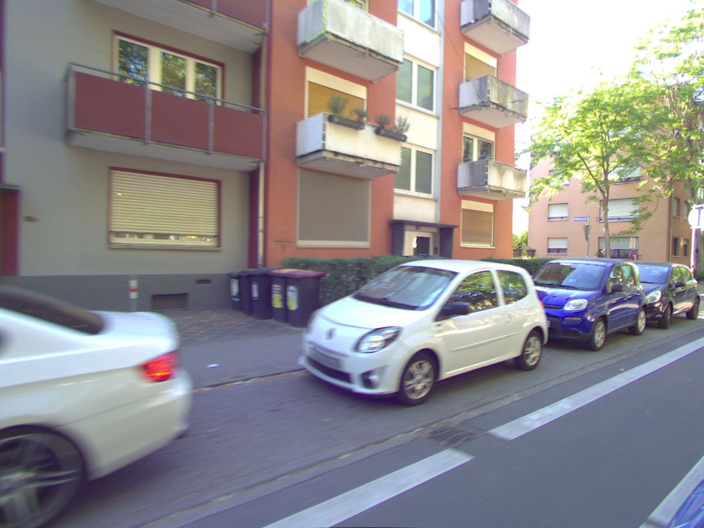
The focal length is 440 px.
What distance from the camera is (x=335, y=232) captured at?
12182mm

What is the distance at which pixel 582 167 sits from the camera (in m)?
30.1

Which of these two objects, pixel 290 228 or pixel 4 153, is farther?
pixel 290 228

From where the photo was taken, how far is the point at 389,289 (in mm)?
5469

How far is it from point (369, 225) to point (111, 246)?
21.7 feet

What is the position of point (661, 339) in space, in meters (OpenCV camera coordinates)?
(6.05, 1.42, 8.34)

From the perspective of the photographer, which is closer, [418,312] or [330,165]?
[418,312]

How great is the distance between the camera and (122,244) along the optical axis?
9.25 meters

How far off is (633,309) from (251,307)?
794 cm

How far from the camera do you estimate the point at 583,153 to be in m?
28.0

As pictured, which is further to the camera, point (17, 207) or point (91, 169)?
point (91, 169)

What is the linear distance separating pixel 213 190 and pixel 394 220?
528 cm

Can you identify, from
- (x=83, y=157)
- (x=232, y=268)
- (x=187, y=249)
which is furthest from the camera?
(x=232, y=268)

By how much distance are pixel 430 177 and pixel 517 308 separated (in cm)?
976

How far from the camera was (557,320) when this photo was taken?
7233mm

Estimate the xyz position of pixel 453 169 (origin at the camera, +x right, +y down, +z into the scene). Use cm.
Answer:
(358, -320, 1518)

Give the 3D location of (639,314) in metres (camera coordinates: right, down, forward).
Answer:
(5.82, 0.99, 8.65)

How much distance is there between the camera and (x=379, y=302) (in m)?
5.14

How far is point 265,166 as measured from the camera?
35.2 ft

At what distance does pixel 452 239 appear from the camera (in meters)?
15.2

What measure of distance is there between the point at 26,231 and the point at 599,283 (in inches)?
412

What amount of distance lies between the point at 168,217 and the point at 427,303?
727 cm

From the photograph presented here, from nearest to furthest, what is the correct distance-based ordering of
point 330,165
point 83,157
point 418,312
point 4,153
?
point 418,312
point 4,153
point 83,157
point 330,165
